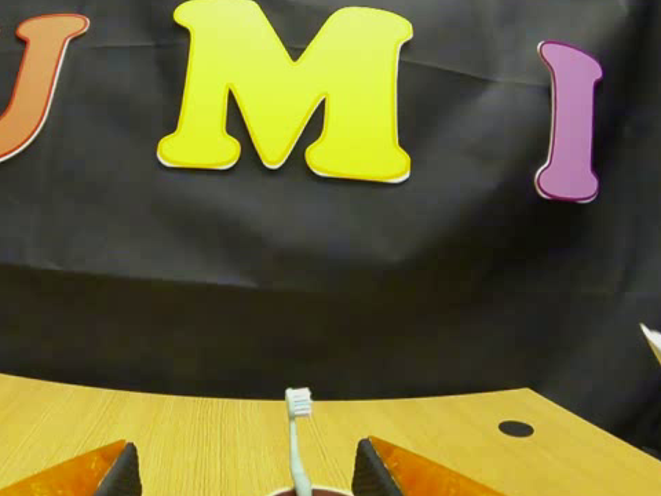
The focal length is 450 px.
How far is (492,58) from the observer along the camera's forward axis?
599 millimetres

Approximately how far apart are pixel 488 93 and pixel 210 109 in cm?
40.2

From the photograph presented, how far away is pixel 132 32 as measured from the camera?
1.636 ft

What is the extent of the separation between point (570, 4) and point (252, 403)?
3.028 ft

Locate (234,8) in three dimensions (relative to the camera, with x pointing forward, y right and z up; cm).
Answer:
(52.1, -11.7, 38.1)

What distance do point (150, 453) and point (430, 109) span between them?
23.13 inches

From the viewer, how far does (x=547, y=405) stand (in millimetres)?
585

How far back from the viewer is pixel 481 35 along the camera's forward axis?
600mm

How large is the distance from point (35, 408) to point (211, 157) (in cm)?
40.3

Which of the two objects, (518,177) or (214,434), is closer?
(214,434)

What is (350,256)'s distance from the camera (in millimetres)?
552

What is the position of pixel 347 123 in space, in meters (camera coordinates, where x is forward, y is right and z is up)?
(0.553, 0.026, 0.183)

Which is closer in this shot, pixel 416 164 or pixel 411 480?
pixel 411 480

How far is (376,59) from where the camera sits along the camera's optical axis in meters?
0.564

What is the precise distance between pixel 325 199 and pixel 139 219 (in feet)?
0.760

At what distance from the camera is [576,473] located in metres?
0.385

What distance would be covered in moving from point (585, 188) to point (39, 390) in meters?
0.842

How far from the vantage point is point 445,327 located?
0.605 meters

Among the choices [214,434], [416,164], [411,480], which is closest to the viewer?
[411,480]

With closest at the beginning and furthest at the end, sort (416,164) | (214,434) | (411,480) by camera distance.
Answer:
(411,480)
(214,434)
(416,164)

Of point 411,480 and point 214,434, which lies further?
point 214,434

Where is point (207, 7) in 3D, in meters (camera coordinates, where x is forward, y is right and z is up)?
(0.512, -0.154, 0.384)

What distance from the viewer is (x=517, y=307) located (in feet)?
2.076
